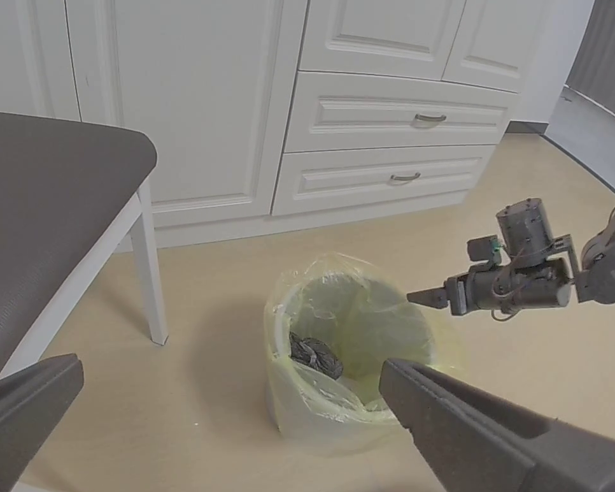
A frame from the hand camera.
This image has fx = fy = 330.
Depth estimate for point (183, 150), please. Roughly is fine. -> Around 588 millimeters
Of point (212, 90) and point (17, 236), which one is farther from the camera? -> Point (212, 90)
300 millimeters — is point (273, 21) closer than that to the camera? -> No
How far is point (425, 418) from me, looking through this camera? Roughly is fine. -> Around 77 millimeters
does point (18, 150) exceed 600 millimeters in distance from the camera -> No
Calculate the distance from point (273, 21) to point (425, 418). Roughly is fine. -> Around 588 millimeters
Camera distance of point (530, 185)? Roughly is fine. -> Around 1534 millimeters
